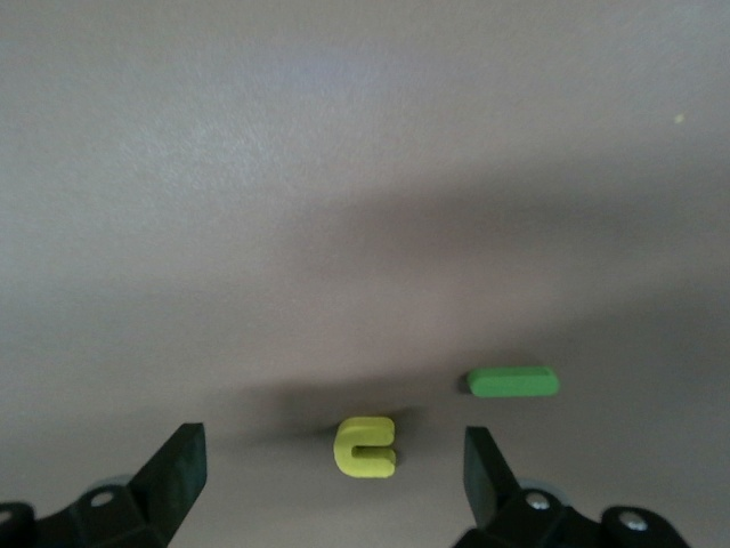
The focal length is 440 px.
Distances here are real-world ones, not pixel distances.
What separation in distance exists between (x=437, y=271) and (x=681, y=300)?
90mm

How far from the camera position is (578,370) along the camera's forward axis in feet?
0.552

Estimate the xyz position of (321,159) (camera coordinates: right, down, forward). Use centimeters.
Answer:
(-1.7, -4.2, 15.9)

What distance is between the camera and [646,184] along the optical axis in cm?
15.2

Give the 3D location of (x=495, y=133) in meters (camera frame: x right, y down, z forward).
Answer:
(0.044, -0.049, 0.152)

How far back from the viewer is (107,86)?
0.521ft

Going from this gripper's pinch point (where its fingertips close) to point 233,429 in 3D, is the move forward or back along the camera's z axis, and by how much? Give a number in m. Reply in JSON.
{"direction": "forward", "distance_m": 0.022}

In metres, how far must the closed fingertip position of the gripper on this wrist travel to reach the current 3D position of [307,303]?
0.051

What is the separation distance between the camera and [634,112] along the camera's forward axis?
0.484 ft

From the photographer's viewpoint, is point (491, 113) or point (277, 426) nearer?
point (491, 113)

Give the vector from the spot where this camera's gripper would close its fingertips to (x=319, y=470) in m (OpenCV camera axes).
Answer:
(-0.010, 0.023, 0.023)

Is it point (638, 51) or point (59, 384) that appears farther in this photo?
point (59, 384)

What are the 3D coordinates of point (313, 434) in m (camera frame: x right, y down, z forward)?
(-0.023, 0.066, 0.183)

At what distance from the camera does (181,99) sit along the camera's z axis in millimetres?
158

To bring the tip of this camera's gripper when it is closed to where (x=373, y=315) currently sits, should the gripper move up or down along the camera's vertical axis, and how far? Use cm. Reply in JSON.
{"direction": "up", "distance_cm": 4.4}

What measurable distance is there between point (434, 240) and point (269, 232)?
0.061 m

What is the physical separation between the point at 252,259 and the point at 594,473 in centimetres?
16.1

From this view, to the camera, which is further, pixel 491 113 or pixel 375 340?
pixel 375 340

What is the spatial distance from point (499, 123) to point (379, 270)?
0.066m

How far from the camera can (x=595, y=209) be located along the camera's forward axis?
155 mm

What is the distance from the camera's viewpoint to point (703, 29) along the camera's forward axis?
0.462 ft

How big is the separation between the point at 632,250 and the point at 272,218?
0.431ft

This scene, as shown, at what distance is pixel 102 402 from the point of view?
0.615 ft

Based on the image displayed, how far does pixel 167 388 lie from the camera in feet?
0.603

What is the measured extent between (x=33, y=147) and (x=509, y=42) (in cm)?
17.7
